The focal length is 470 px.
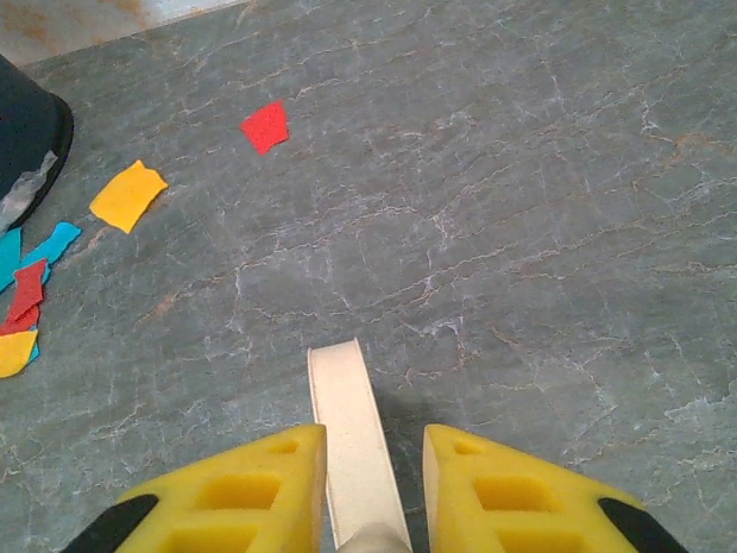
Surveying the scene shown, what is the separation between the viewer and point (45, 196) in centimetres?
44.6

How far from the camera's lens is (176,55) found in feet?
1.577

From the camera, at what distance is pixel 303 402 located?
277 millimetres

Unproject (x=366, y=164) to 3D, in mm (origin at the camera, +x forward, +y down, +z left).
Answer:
(339, -82, 1)

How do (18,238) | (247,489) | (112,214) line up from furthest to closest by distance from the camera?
(18,238) → (112,214) → (247,489)

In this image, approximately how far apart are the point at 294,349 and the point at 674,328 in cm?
21.2

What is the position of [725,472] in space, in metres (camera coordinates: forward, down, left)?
(0.202, 0.087, -0.158)

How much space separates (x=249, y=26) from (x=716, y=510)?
51.6 cm

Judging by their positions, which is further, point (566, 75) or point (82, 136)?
point (82, 136)

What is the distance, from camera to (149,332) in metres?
0.336

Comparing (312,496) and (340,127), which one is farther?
(340,127)

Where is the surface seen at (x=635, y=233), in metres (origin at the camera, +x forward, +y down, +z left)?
(0.257, -0.024, -0.150)

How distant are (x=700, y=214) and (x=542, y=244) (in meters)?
0.085

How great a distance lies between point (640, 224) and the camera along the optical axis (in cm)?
25.8

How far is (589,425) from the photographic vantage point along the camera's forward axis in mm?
226

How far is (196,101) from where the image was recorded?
435mm

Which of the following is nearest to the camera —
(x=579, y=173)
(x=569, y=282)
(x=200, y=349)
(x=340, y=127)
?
(x=569, y=282)

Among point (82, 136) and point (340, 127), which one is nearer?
point (340, 127)

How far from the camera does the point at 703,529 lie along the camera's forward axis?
0.644 feet

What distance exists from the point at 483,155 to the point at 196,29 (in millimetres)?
364

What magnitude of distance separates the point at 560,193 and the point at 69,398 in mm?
363

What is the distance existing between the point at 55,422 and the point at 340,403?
0.896ft

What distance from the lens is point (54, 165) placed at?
17.73 inches
